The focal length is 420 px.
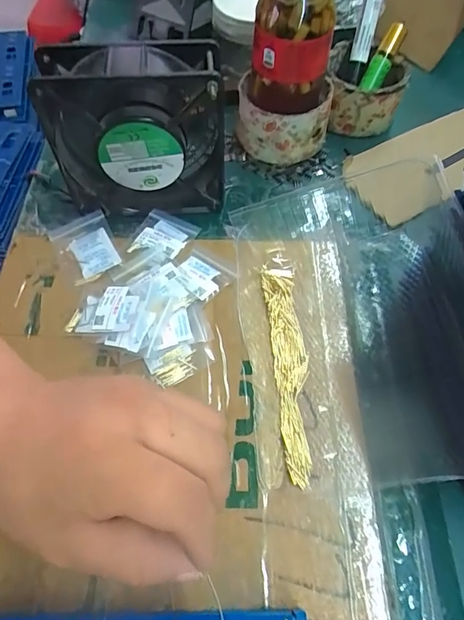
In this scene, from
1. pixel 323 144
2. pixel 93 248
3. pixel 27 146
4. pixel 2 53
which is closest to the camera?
pixel 93 248

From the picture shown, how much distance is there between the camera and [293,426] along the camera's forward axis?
0.26 meters

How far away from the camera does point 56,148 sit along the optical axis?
28.8 centimetres

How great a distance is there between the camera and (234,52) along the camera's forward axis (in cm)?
44.6

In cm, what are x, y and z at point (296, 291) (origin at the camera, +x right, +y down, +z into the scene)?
(4.7, -1.3, 30.5)

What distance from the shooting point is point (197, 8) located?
1.408 ft

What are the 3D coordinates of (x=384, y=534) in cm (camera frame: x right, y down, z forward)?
(8.6, 12.6, 23.5)

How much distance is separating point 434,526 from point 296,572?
0.276 feet

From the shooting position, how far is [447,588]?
22.4 centimetres

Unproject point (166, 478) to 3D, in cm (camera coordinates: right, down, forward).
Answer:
(-2.5, 6.5, 16.2)

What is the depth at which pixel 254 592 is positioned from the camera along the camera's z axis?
0.22 m

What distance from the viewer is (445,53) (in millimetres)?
441

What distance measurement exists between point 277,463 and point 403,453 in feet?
0.25

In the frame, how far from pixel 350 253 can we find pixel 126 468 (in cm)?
24.6

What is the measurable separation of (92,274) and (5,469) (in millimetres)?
172

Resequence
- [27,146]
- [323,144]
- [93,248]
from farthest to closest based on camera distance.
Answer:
[27,146] > [323,144] > [93,248]

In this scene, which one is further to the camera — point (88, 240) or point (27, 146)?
point (27, 146)

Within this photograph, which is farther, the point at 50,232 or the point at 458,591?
the point at 50,232

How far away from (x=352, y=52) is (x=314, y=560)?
41.5 centimetres

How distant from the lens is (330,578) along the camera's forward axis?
0.732ft

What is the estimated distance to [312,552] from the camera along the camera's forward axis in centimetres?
22.9

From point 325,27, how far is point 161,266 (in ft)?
0.69
